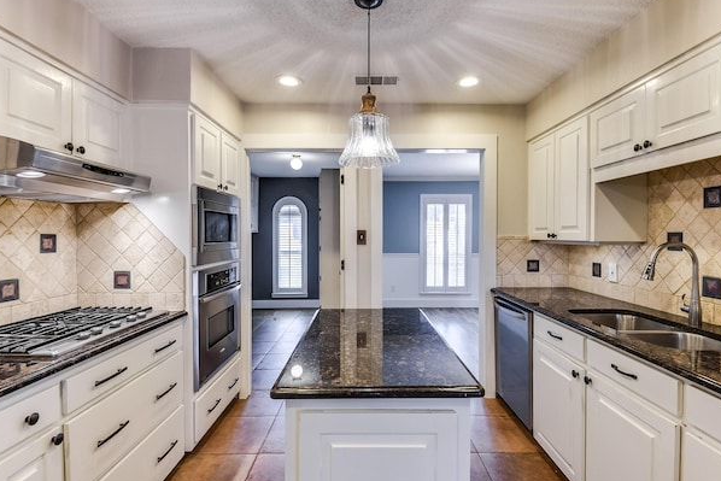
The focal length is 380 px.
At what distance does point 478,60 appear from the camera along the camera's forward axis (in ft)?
7.74

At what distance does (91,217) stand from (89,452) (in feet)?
4.38

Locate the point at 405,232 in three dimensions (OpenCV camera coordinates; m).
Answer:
(0.83, -0.15, 6.84)

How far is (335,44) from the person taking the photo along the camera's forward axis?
216cm

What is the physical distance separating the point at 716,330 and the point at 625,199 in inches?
35.1

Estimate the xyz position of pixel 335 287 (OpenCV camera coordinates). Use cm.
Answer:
(-32, 62, 498)

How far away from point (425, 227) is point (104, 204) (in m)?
5.23

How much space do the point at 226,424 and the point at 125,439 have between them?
1.07 m

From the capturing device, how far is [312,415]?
119 cm

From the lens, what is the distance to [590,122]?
229cm

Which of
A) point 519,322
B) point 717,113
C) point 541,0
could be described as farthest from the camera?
point 519,322

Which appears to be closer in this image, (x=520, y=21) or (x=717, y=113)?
(x=717, y=113)

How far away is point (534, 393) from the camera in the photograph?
7.83ft

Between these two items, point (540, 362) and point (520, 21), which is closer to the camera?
point (520, 21)

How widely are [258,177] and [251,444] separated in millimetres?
5035

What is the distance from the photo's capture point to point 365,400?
119cm

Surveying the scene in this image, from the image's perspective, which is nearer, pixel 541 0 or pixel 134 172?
pixel 541 0

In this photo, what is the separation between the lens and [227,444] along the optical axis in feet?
8.15

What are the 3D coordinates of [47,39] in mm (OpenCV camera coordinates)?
(-1375, -886, 1694)

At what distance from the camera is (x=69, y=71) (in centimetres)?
184

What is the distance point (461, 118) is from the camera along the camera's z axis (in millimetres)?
3119

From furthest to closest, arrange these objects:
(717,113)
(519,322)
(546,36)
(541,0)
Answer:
(519,322) > (546,36) > (541,0) > (717,113)

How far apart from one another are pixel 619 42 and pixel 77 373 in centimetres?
298
